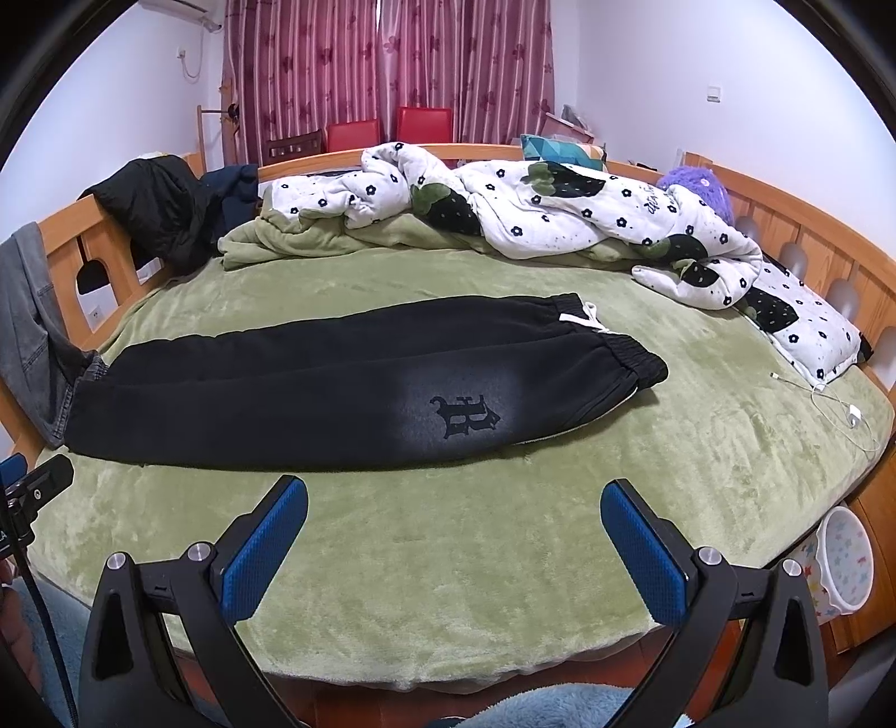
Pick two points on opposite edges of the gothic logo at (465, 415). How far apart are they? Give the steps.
Actual size ~ 4.3 cm
Edges: (462, 396), (469, 433)
Apparent size = sqrt((469 - 462)**2 + (433 - 396)**2) = 38 px
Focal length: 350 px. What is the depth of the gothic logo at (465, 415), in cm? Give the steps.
Distance = focal length * actual size / apparent size = 350 * 4.3 / 38 = 39.6 cm
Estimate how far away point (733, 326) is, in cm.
60.3
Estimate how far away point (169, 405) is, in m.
0.356
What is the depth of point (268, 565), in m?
0.077
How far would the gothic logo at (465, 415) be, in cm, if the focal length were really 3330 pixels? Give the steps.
Distance = focal length * actual size / apparent size = 3330 * 4.3 / 38 = 376.8 cm
